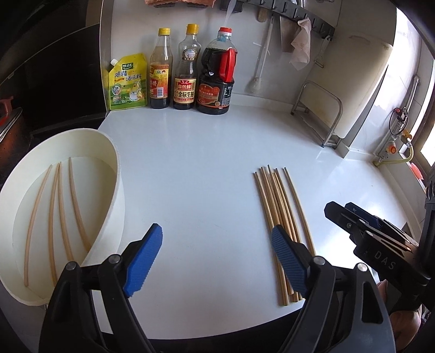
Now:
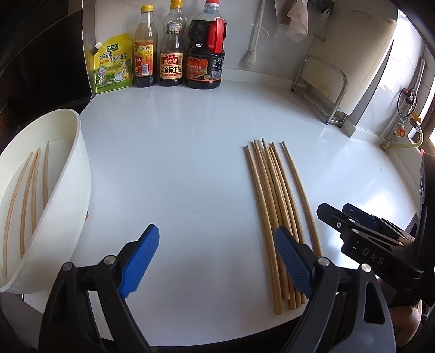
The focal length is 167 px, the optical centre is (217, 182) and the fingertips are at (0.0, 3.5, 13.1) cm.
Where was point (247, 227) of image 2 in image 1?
[255, 239]
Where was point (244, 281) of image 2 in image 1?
[250, 281]
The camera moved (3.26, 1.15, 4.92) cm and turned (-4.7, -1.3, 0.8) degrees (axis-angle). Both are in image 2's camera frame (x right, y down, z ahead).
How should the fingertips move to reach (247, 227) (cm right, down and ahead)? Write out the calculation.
In image 1: (255, 239)
Lens distortion: too large to triangulate
Depth ~ 18.2 cm
Right of the camera ~ 3.5 cm
Down from the camera ~ 5.2 cm
Offset = (right, down, depth) - fingertips = (3.5, 5.2, 18.2) - (0.0, 3.5, 13.1) = (3.5, 1.7, 5.1) cm
Between the fingers? no
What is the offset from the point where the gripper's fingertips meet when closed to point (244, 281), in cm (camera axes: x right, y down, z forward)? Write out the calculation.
In image 1: (250, 281)
Lens distortion: too large to triangulate
Depth ~ 14.5 cm
Right of the camera ~ 2.7 cm
Down from the camera ~ 10.0 cm
Offset = (right, down, depth) - fingertips = (2.7, 10.0, 14.5) - (0.0, 3.5, 13.1) = (2.7, 6.5, 1.4) cm
Between the fingers? no
